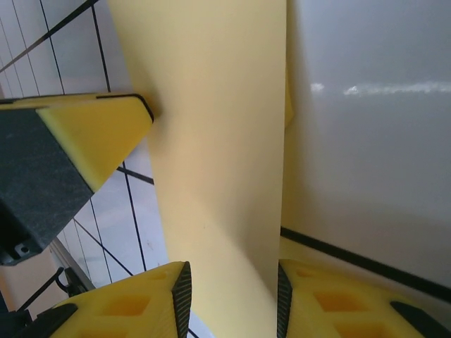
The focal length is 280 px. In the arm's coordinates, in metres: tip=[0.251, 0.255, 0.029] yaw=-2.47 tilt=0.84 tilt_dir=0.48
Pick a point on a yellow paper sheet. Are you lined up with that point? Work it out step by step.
Yellow paper sheet: at (206, 60)
Going straight down, the gripper lands at: (264, 253)
Error right in the picture ≈ -0.027 m
Error up in the picture ≈ 0.069 m
Picture right, in the arm's axes = (cos(yaw), sin(yaw)) = (cos(-2.47), sin(-2.47)) = (-0.783, -0.622)
Picture up, in the arm's axes = (-sin(yaw), cos(yaw)) = (0.622, -0.783)
Move = error right * picture right + error up * picture up = -0.027 * (-0.783, -0.622) + 0.069 * (0.622, -0.783) = (0.064, -0.037) m
Target = tip + move = (0.251, 0.255) + (0.064, -0.037) = (0.315, 0.218) m
Length of the move = sqrt(0.064^2 + (-0.037)^2) = 0.074 m
Lined up (within 0.02 m)? 0.074 >= 0.02, so no
